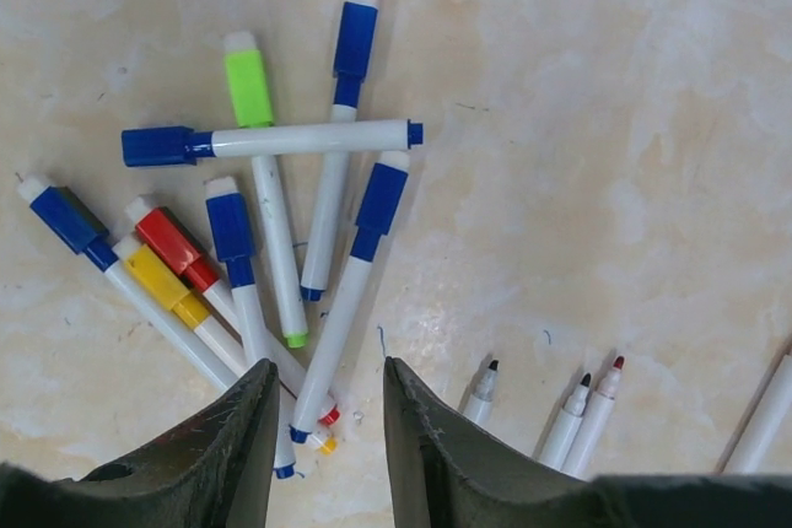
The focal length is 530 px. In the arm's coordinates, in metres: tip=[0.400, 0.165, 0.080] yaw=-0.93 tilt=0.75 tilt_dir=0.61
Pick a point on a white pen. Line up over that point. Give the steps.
White pen: at (787, 380)
Spot straight below the gripper: (328, 339)
Offset right in the image ~ 0.188 m
Offset up in the image ~ -0.018 m
Image right, in the arm's axes = (cos(yaw), sin(yaw)) = (cos(-0.93), sin(-0.93)) = (0.598, -0.802)
Image up, in the arm's axes = (-sin(yaw), cos(yaw)) = (0.802, 0.598)
Move = offset right * image right + offset up * image up = 0.188 * (0.598, -0.802) + (-0.018) * (0.802, 0.598) = (0.098, -0.162) m
New position = tip + move = (0.400, 0.165) + (0.098, -0.162) = (0.498, 0.003) m
Distance to move = sqrt(0.098**2 + (-0.162)**2) = 0.189 m
Lined up to begin with (within 0.02 m)? 0.189 >= 0.02, so no
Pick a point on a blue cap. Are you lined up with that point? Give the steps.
Blue cap: at (166, 146)
Spot straight below the gripper: (328, 339)
Offset right in the image ~ -0.056 m
Offset up in the image ~ 0.068 m
Image right, in the arm's axes = (cos(yaw), sin(yaw)) = (cos(-0.93), sin(-0.93)) = (0.598, -0.802)
Image up, in the arm's axes = (-sin(yaw), cos(yaw)) = (0.802, 0.598)
Move = offset right * image right + offset up * image up = -0.056 * (0.598, -0.802) + 0.068 * (0.802, 0.598) = (0.021, 0.086) m
New position = tip + move = (0.400, 0.165) + (0.021, 0.086) = (0.421, 0.251) m
Distance to move = sqrt(0.021**2 + 0.086**2) = 0.089 m
Lined up (within 0.02 m)? 0.089 >= 0.02, so no
